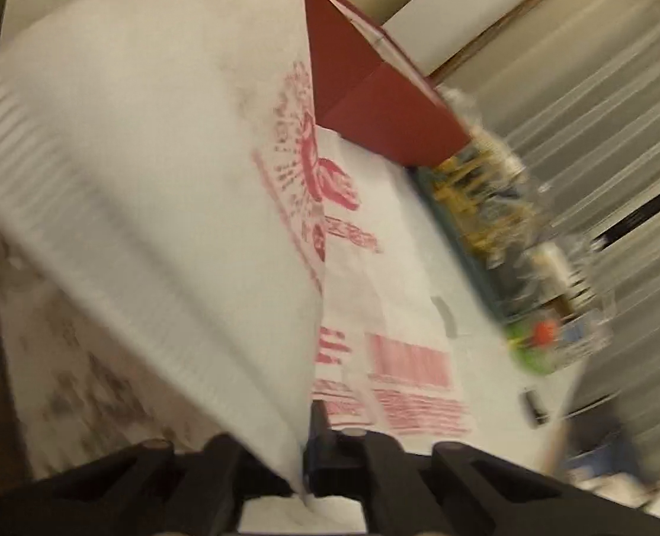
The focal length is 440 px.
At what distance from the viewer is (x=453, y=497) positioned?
0.240ft

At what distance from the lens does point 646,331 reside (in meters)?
1.650

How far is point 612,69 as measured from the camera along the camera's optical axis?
174.2 cm

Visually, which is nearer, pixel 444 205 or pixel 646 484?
pixel 444 205

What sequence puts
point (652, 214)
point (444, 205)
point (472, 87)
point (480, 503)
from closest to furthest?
point (480, 503), point (444, 205), point (652, 214), point (472, 87)

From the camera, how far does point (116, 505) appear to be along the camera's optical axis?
2.26 inches

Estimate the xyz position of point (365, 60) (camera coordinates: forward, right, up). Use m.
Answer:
(0.427, 0.039, 0.217)

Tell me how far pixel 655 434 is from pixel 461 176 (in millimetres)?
1889

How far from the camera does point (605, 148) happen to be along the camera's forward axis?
184.2 centimetres

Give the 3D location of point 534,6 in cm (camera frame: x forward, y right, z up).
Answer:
(186.5, 108.5, 140.3)

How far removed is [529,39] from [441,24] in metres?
0.481

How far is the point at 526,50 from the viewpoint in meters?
1.928

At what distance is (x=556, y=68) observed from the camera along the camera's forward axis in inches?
74.12

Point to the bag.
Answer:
(157, 195)

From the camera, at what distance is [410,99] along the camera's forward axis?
47.8cm

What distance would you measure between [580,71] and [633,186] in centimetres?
62.5

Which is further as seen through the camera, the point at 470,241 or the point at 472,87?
the point at 472,87

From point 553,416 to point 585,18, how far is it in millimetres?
2176
